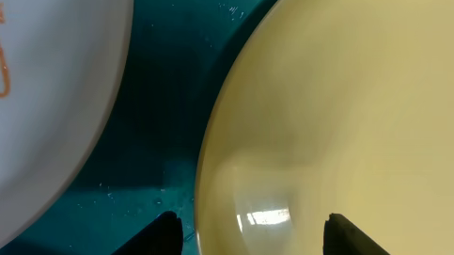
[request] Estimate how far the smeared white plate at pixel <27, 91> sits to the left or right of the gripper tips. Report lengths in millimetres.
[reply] left by 65
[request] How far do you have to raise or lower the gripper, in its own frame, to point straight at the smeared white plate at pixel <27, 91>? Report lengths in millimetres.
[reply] up by 41
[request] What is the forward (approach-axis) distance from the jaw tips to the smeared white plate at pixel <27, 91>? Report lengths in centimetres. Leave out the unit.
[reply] 1.2
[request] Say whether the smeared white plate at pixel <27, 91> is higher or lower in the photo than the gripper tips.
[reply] higher
